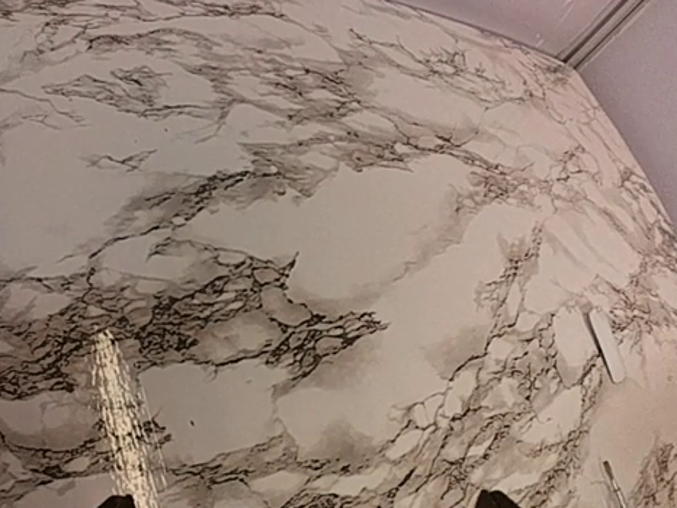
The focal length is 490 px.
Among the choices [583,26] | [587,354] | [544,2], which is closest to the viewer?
[587,354]

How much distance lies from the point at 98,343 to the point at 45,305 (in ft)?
0.089

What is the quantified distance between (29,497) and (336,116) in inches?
10.76

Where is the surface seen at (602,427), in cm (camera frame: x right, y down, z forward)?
(18.6, 11.8, 29.6)

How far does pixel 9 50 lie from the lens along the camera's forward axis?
21.9 centimetres

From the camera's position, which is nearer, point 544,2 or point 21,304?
point 21,304

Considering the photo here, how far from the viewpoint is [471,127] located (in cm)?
39.5

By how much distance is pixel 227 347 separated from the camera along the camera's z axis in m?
0.202

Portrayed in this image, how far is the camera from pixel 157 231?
213 mm

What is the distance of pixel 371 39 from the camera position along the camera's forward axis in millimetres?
393

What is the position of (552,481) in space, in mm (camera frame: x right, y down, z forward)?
(129, 132, 251)

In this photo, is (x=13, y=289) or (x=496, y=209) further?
(x=496, y=209)

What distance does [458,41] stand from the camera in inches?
19.10

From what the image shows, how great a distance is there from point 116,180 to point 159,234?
0.116 ft

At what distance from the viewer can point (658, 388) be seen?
1.180 feet

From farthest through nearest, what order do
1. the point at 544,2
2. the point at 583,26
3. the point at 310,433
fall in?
the point at 583,26 → the point at 544,2 → the point at 310,433

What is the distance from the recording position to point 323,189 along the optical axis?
27.5cm

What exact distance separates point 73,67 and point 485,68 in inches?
15.77

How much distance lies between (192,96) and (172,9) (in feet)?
0.296

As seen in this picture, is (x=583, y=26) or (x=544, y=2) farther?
(x=583, y=26)

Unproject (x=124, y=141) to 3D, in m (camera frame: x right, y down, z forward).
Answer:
(-0.108, -0.058, 0.228)

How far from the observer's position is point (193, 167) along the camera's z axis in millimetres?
240

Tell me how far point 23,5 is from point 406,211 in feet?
0.917
